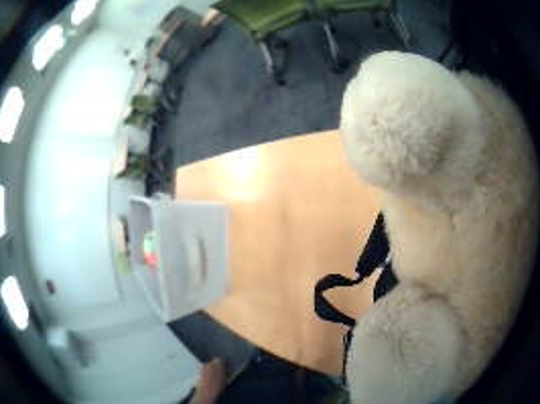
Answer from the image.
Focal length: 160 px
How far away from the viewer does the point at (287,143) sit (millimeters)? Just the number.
275
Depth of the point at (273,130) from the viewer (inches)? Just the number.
45.3
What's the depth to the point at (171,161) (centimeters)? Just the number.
198.6
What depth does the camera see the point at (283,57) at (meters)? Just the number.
1.082
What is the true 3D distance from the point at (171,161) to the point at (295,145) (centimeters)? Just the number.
233.1
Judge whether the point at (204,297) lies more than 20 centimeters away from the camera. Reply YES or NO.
YES
